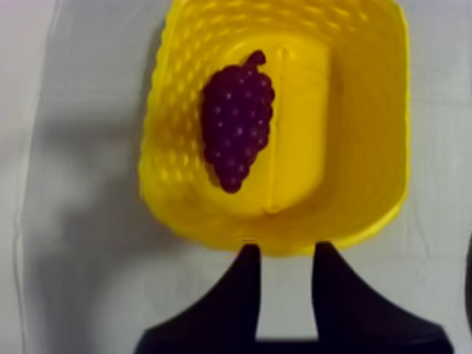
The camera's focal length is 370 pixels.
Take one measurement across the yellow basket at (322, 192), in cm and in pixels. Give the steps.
Physical size ≈ 19.3 cm
Opposite edges: (144, 127), (408, 127)
Size in the image = 408 − 144 = 264 px
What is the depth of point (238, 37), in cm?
35.9
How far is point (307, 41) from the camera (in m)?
0.364
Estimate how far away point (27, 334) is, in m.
0.346
